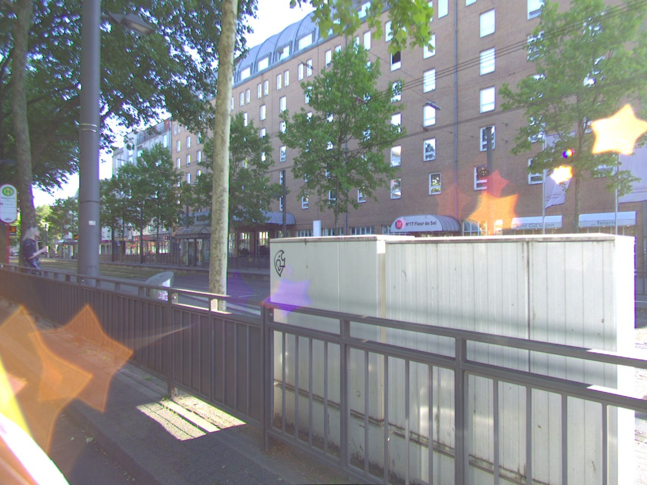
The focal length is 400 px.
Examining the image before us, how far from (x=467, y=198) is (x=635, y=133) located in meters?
18.8

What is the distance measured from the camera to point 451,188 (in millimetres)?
30862

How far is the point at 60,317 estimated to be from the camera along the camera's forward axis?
257 inches

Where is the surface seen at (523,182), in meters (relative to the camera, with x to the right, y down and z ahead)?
(13.68, -4.03, 26.97)

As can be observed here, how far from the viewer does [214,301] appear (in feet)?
36.4

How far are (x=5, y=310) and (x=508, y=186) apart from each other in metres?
27.7

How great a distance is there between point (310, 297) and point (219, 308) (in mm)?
4302

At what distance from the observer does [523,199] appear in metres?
26.9

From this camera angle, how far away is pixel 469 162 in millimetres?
29782

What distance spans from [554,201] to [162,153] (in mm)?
34964

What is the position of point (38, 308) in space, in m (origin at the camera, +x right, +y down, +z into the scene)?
(-5.14, 1.17, 7.53)

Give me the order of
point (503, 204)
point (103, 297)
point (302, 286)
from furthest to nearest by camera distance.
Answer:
point (503, 204) → point (302, 286) → point (103, 297)

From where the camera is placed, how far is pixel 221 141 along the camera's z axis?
426 cm

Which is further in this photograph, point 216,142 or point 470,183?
point 470,183

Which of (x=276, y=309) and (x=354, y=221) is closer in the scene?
(x=276, y=309)

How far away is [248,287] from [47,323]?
10.9 metres

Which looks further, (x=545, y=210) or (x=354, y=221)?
(x=354, y=221)

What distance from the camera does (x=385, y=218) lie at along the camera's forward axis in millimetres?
35334

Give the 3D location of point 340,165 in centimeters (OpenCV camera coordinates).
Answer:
(87, -379, 2033)

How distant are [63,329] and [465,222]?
27.8 metres

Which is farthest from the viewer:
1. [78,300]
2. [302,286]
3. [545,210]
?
[545,210]

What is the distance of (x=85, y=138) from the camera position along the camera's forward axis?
20.3 feet

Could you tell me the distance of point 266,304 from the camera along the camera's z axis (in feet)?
40.0
